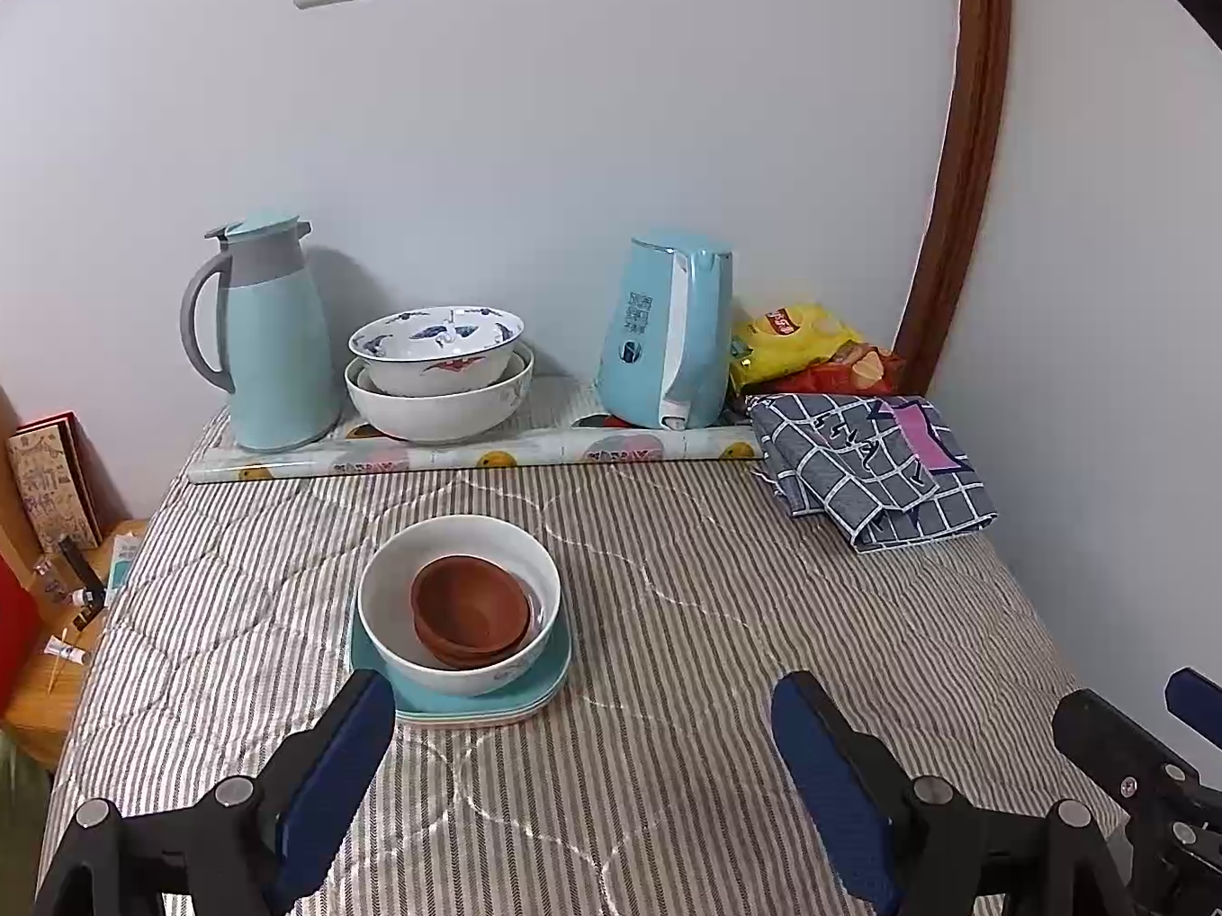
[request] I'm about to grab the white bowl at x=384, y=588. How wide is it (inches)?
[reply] Around 4.8 inches, I'd say.
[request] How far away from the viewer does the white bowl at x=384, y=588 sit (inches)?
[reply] Close to 13.0 inches.
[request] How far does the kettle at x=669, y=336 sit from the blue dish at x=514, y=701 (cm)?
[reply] 37.6 centimeters
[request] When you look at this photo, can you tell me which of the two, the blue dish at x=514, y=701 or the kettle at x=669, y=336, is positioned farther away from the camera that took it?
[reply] The kettle is more distant.
